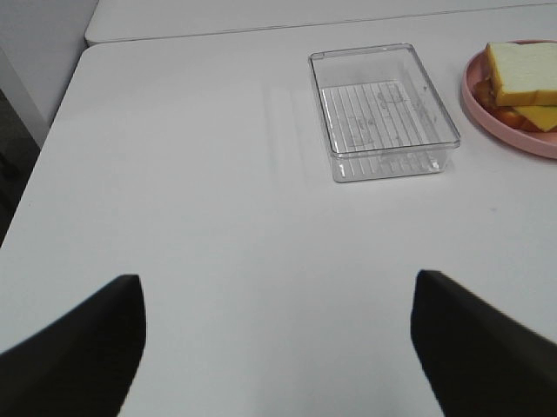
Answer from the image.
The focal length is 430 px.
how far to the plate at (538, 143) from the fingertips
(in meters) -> 0.450
